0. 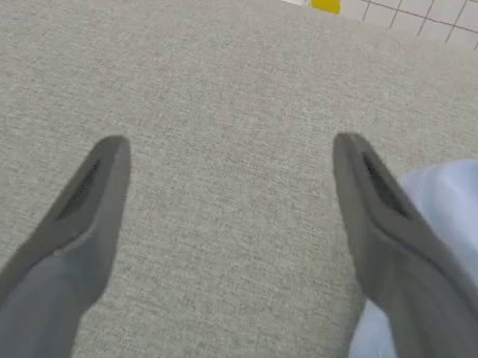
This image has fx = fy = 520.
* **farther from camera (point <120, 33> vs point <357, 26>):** Point <357, 26>.
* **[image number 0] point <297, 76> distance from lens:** 308 millimeters.
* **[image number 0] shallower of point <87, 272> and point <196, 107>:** Point <87, 272>.
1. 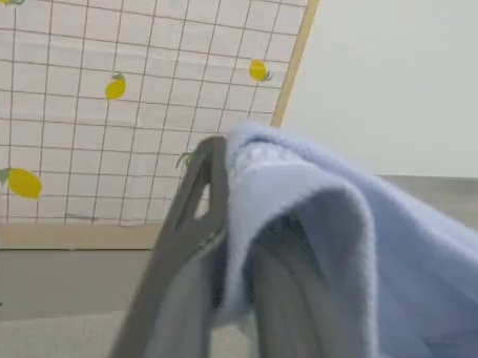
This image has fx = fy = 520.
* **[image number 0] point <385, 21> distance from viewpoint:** 893 millimeters.
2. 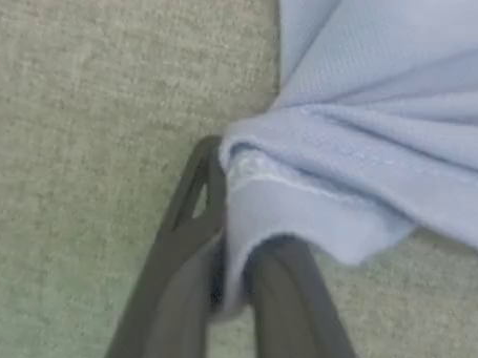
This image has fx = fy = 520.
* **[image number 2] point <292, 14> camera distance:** 109 millimeters.
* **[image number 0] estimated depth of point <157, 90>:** 270 millimeters.
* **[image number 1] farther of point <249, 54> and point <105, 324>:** Point <249, 54>.
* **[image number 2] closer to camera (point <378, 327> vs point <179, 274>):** Point <179, 274>.
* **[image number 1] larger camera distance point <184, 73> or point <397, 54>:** Point <397, 54>.
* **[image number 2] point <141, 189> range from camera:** 109 millimeters.
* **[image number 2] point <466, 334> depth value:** 124 millimeters.
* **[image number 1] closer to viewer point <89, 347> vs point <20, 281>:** Point <89, 347>.
